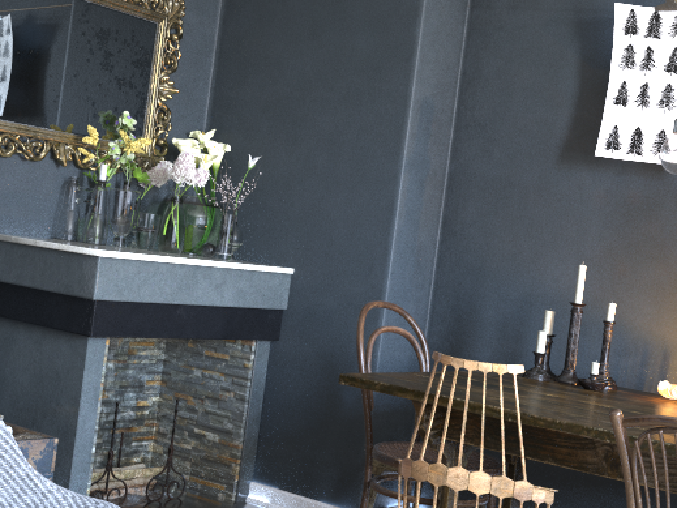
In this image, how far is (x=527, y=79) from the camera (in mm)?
4478

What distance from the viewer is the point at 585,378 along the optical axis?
167 inches

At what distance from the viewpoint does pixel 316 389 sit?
4.64m

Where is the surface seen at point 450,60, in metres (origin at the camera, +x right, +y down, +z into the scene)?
(0.45, -0.78, 4.62)

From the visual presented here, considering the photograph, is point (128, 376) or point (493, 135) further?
point (128, 376)

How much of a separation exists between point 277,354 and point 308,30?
1342 mm

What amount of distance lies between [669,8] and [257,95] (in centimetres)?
180

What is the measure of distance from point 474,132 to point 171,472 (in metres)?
1.91

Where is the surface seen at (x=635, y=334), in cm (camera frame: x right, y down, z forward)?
(107, 29, 411)

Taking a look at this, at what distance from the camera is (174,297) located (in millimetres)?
4292

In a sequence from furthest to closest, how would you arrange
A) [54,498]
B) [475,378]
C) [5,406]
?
[5,406], [475,378], [54,498]

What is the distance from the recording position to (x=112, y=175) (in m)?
4.79

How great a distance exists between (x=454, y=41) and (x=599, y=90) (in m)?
0.67

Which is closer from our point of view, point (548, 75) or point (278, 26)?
point (548, 75)

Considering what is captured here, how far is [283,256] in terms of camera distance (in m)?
4.81

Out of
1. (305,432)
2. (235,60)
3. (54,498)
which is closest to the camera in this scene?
(54,498)

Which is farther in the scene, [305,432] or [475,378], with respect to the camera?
[305,432]

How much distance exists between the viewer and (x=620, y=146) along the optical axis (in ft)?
13.5

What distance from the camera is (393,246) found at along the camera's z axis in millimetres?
4464

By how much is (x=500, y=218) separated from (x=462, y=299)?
0.36 meters

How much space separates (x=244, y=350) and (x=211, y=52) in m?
1.34

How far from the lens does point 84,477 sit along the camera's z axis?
4.12 metres

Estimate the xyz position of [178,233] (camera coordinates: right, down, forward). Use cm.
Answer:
(-63, -8, 465)
